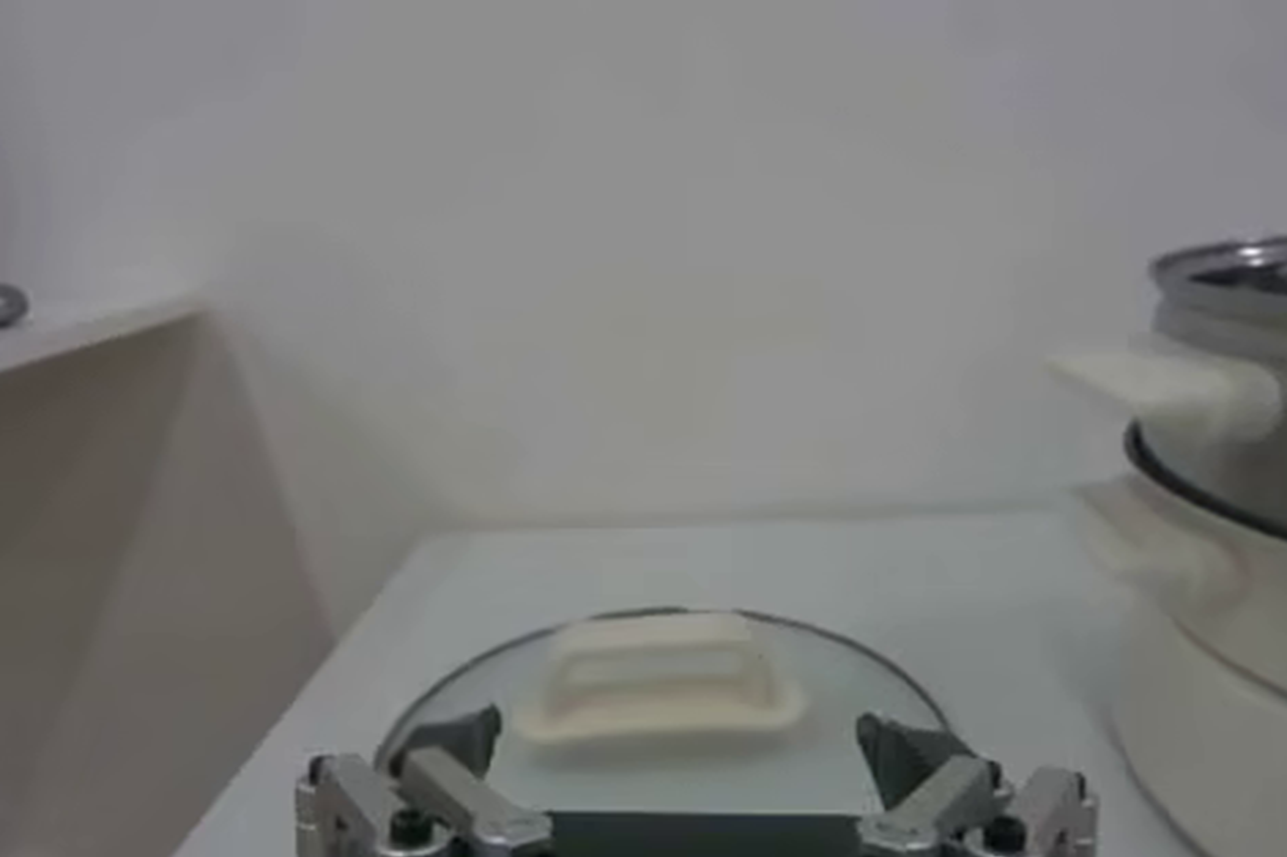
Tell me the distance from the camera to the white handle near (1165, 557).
About 31.3 cm.
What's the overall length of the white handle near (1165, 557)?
About 7.3 cm.
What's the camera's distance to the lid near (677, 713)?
About 41.7 cm.
